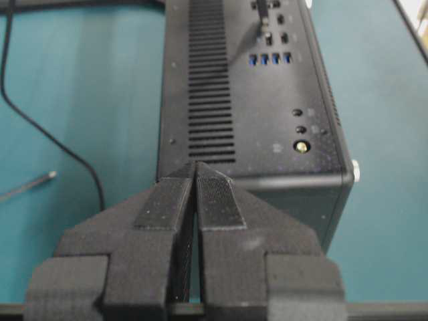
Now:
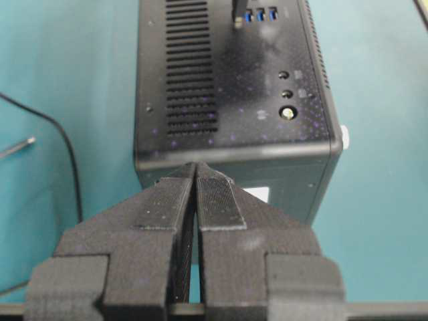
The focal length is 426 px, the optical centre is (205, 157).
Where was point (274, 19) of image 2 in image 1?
[288, 62]
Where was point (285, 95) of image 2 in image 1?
[299, 131]
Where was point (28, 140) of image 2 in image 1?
[49, 174]
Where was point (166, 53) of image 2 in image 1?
[188, 91]
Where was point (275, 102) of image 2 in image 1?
[290, 137]
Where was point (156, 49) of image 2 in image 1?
[179, 88]
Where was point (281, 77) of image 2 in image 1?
[295, 114]
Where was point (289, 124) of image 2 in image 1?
[303, 157]
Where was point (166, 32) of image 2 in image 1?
[189, 73]
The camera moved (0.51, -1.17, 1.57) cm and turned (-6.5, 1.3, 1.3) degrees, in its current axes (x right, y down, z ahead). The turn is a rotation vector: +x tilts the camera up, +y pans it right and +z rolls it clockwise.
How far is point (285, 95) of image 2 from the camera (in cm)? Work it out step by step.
In image 1: (299, 131)
Lens distortion: small
Without the rotation = (299, 131) rotated by (6.5, -1.3, -1.3) degrees = (289, 80)
Disparity in y = 80 − 95 = -15 px
Pixels from centre = 80 − 157 = -77 px
Depth = (focal length × move down − pixels from centre × move ahead) / disparity = (426 × (-1.17) − (-77) × 1.57) / (-15) = (-498.42 − (-120.89)) / (-15) = -377.53 / (-15) = 25.2 cm
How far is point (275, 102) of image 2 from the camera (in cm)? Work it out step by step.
In image 1: (290, 137)
Lens distortion: small
Without the rotation = (290, 137) rotated by (6.5, -1.3, -1.3) degrees = (280, 86)
Disparity in y = 86 − 102 = -16 px
Pixels from centre = 86 − 157 = -71 px
Depth = (focal length × move down − pixels from centre × move ahead) / disparity = (426 × (-1.17) − (-71) × 1.57) / (-16) = (-498.42 − (-111.47)) / (-16) = -386.95 / (-16) = 24.2 cm
